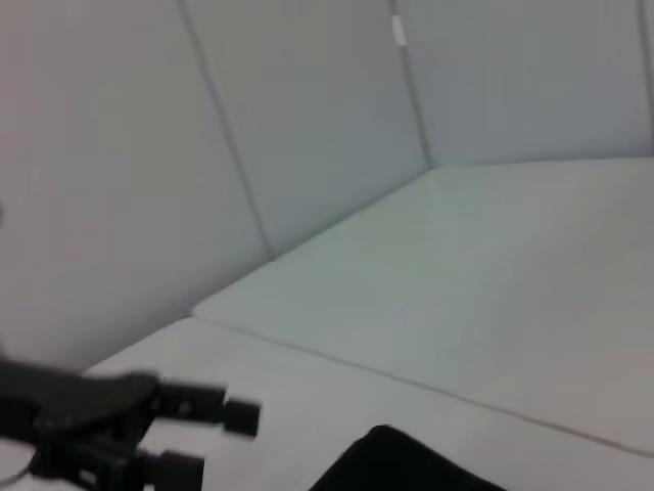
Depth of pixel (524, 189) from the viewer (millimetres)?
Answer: 907 mm
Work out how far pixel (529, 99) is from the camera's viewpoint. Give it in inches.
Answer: 37.4 in
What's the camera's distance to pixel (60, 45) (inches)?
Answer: 29.3 in
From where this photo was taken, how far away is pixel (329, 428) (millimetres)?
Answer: 508 mm
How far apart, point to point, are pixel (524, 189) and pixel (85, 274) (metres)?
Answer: 0.619 m
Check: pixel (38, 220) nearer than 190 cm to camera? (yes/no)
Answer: yes
